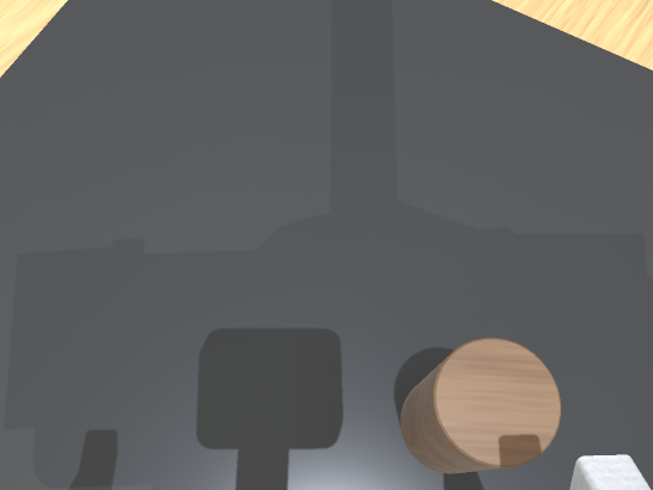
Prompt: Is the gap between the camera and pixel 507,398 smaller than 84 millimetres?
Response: No

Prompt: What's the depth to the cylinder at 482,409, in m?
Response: 0.143 metres

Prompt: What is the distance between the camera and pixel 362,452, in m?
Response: 0.190 metres

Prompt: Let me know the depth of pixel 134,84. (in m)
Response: 0.235 metres

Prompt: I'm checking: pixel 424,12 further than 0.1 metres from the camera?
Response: Yes

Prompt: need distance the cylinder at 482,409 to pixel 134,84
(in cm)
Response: 17.1 centimetres

